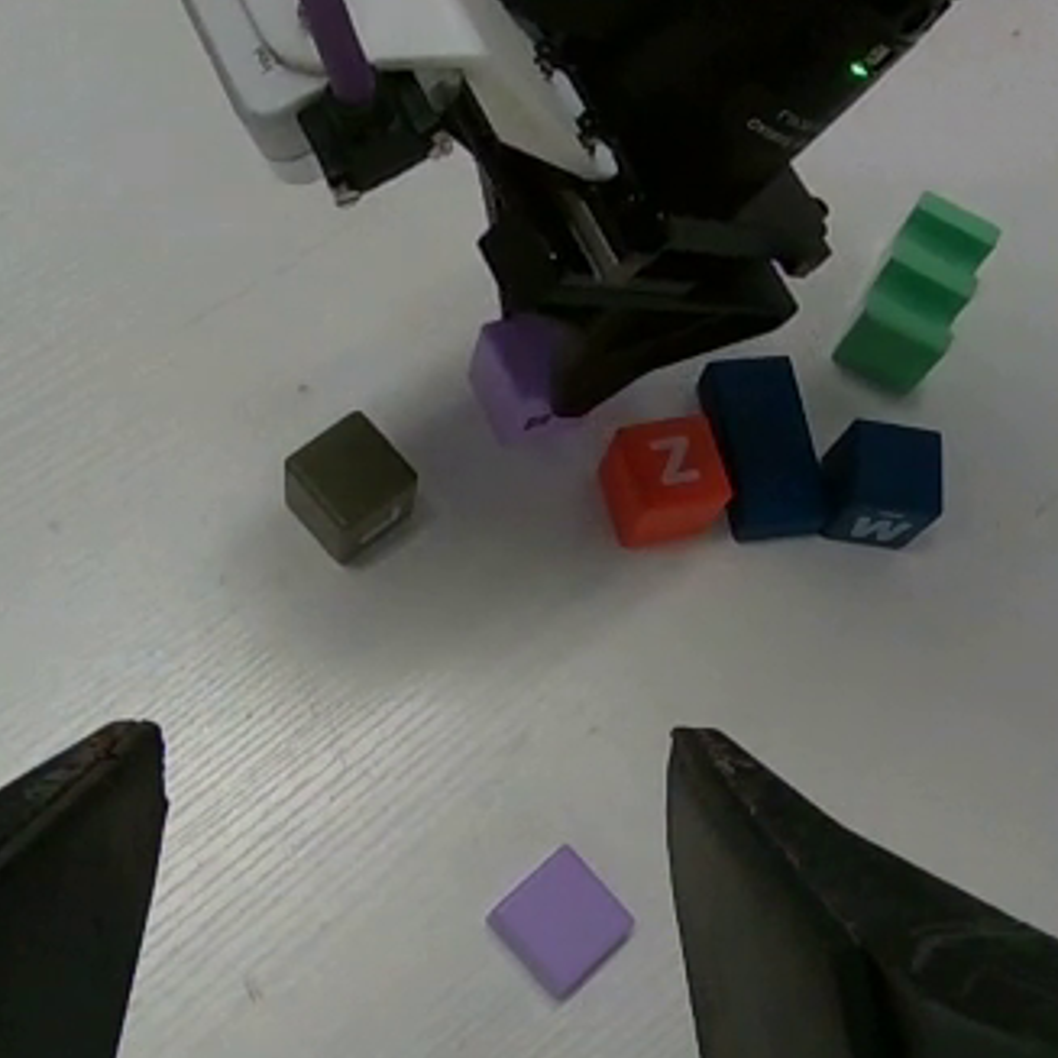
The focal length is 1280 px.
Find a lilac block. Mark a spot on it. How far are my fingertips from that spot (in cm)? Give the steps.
Where the fingertips would meet: pixel (408, 754), depth ≈ 14.9 cm
Lilac block: pixel (561, 920), depth ≈ 35.4 cm
Ahead = object depth − fingertip depth = 35.4 − 14.9 = 20.5 cm
Right of the fingertips ≈ 3.5 cm
Down from the fingertips ≈ 6.9 cm
Total distance = √(ahead² + right² + down²) = √(20.5² + 3.5² + 6.9²) = 21.9 cm
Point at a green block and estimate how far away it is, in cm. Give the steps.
Position in the image: (891, 347)
Edge pixels: (855, 326), (933, 365)
Size in pixels = √((933 − 855)² + (365 − 326)²) = 87 px
Real size ≈ 2.9 cm
Depth = focal length × real size / size in pixels = 1280 × 2.9 / 87 = 42.7 cm
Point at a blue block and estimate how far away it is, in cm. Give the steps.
Position in the image: (755, 412)
Edge pixels: (723, 458), (811, 436)
Size in pixels = √((811 − 723)² + (458 − 436)²) = 91 px
Real size ≈ 3.1 cm
Depth = focal length × real size / size in pixels = 1280 × 3.1 / 91 = 43.6 cm
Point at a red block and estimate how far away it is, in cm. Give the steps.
Position in the image: (661, 470)
Edge pixels: (603, 493), (723, 469)
Size in pixels = √((723 − 603)² + (493 − 469)²) = 122 px
Real size ≈ 3.8 cm
Depth = focal length × real size / size in pixels = 1280 × 3.8 / 122 = 39.9 cm
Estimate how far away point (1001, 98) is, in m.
0.49
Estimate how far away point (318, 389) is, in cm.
41.5
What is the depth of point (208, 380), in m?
0.41
